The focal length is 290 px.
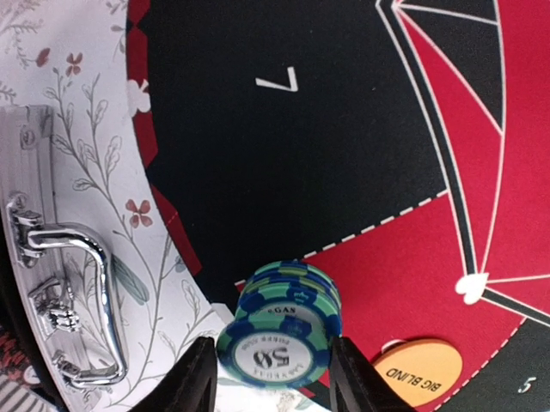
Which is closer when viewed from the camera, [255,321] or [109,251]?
[255,321]

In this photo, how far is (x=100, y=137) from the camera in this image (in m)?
0.108

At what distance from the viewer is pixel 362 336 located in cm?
11.1

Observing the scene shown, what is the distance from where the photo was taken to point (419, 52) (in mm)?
80

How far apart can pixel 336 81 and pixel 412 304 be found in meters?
0.089

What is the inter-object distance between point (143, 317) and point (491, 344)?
0.174 meters

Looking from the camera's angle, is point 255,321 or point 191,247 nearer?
point 255,321

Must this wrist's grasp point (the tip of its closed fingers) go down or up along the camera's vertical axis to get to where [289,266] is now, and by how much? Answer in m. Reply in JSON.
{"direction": "up", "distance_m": 0.029}

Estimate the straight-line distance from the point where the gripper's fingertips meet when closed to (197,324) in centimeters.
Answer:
4.7

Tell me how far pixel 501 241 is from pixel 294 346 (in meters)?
0.090

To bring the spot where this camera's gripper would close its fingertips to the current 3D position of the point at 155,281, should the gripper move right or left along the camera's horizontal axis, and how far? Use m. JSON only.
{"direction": "left", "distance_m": 0.053}

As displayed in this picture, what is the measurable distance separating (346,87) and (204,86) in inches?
1.90

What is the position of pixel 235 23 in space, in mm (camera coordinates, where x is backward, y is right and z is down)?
(-87, -12, -61)

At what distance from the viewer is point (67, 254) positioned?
128 millimetres

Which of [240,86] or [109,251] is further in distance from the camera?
[109,251]

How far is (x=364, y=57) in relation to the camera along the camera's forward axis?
0.276 feet

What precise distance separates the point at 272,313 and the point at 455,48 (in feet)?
0.356

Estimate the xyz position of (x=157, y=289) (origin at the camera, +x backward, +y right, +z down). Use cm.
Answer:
(-12.3, -5.2, 4.0)

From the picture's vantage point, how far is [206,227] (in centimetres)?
10.8

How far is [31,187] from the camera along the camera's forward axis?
0.102 meters

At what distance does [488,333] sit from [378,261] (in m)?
0.075

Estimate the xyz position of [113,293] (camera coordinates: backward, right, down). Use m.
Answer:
(-0.120, -0.075, 0.043)

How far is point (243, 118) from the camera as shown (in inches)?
3.76

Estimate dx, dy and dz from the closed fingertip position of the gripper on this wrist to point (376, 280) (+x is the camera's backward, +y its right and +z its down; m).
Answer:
(-0.010, 0.039, -0.022)

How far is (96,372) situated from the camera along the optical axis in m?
0.130
